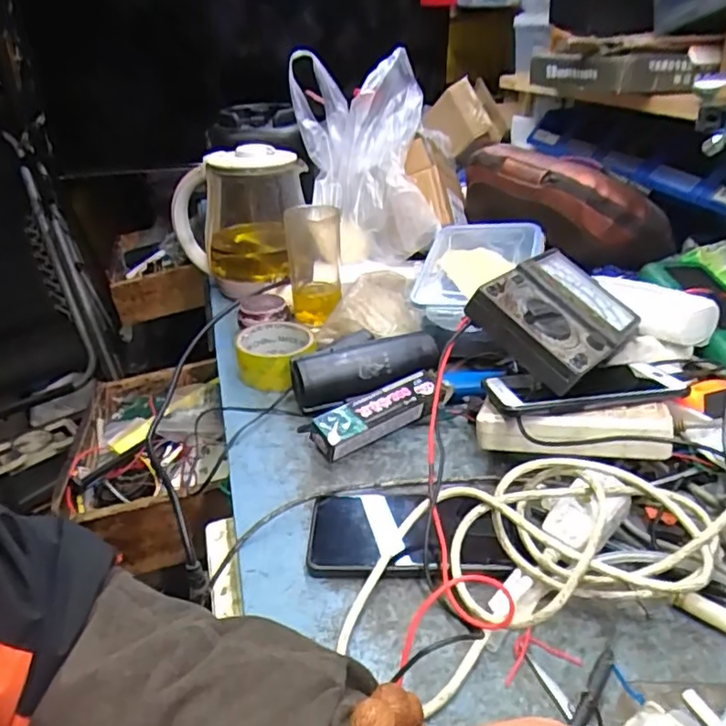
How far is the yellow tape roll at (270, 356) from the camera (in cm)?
67.5
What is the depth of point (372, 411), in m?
0.555
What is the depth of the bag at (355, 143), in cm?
79.1
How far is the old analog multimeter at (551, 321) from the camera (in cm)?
54.5
